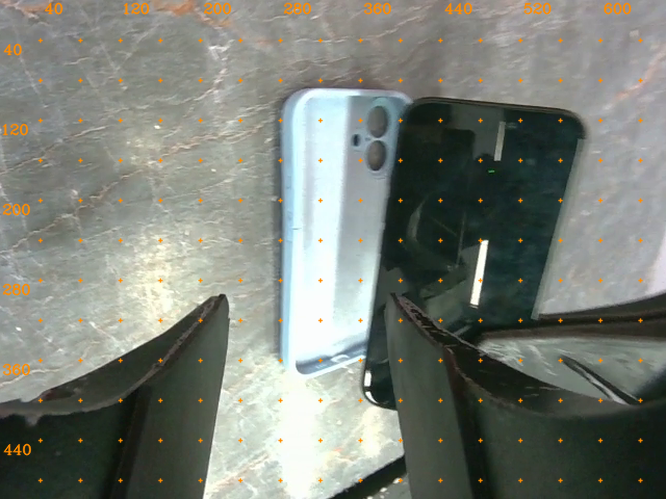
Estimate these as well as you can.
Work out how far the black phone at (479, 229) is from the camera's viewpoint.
about 7.5 inches
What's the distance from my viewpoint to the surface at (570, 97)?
about 13.9 inches
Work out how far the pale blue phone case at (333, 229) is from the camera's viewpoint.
about 9.5 inches
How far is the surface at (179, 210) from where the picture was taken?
about 7.4 inches
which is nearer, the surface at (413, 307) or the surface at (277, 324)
the surface at (413, 307)
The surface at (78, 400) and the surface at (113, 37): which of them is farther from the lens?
the surface at (113, 37)
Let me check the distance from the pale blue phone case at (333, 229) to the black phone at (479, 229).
about 3.1 inches
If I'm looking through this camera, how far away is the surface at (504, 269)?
about 7.6 inches
